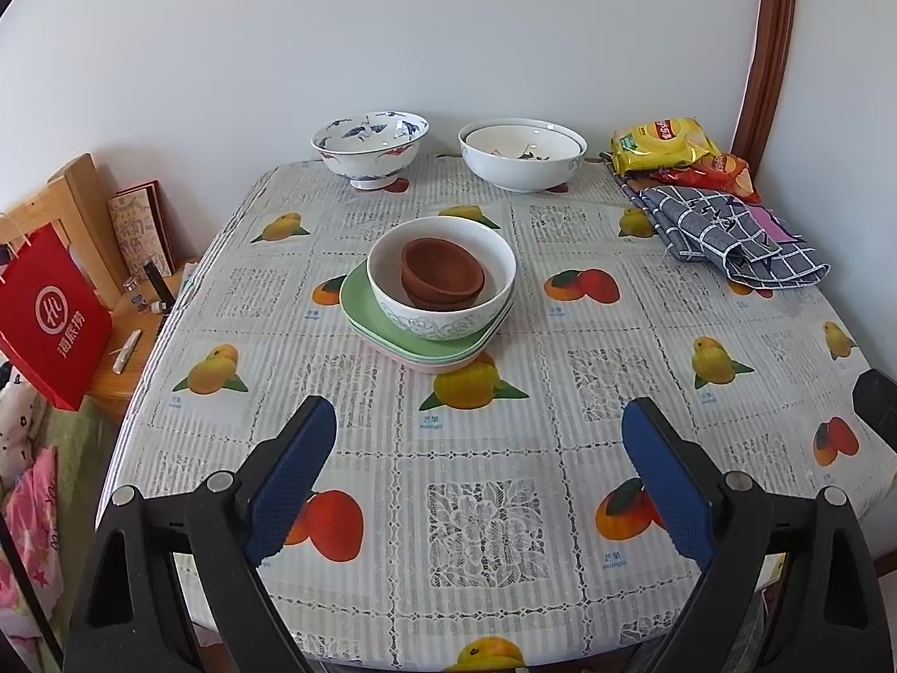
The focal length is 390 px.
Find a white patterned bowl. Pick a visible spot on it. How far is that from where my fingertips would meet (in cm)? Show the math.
Where the fingertips would meet: at (478, 397), depth ≈ 13.1 cm
White patterned bowl: at (428, 320), depth ≈ 28.1 cm
Ahead = object depth − fingertip depth = 28.1 − 13.1 = 15.0 cm
Right of the fingertips ≈ -3.7 cm
Down from the fingertips ≈ -1.7 cm
Distance = √(ahead² + right² + down²) = √(15.0² + (-3.7)² + (-1.7)²) = 15.5 cm
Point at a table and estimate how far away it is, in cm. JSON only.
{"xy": [612, 381], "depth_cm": 32.1}
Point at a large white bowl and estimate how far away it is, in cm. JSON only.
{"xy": [522, 160], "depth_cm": 48.3}
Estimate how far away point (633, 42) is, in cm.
55.4
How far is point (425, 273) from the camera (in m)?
0.33
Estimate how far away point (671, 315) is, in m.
0.39
